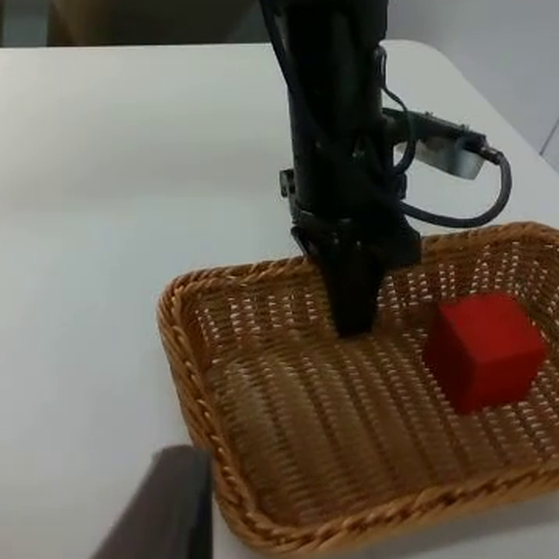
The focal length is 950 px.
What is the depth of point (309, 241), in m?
0.590
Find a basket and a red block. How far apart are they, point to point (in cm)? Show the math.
Basket: pixel (339, 445), depth ≈ 59.0 cm
Red block: pixel (484, 352), depth ≈ 60.0 cm
Offset across the image ≈ 10.9 cm
Depth offset = 60.0 − 59.0 = 1.0 cm
Straight-line distance = √(offset across the image² + depth offset²) = √(10.9² + 1.0²) = 10.9 cm
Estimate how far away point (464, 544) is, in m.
0.574
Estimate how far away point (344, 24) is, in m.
0.526
